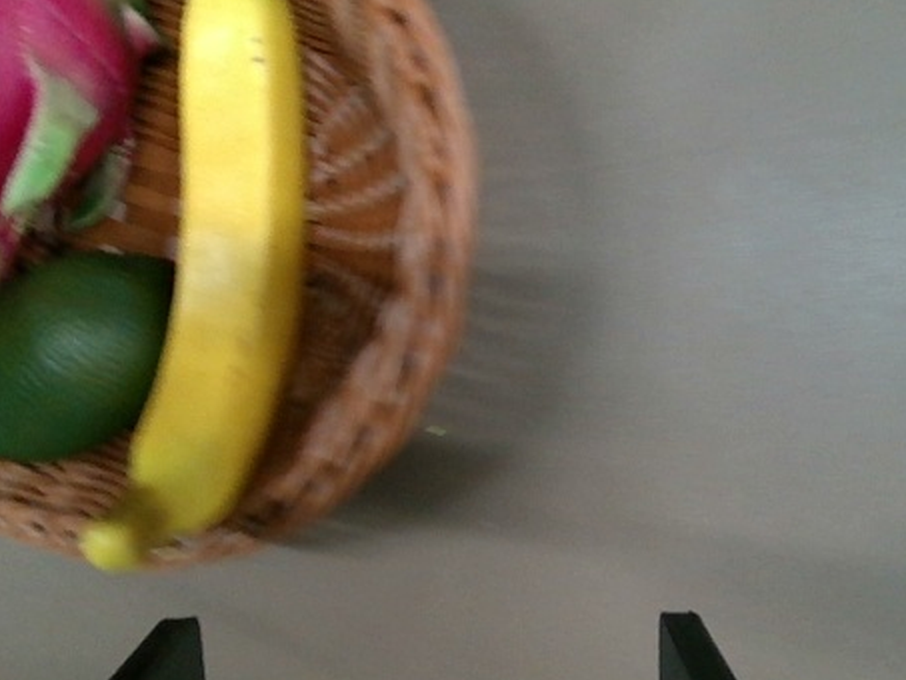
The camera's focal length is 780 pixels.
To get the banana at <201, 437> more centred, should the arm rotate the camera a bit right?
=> no
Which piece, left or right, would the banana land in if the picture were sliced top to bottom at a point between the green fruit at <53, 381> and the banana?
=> right
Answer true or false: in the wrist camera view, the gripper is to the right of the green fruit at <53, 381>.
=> true
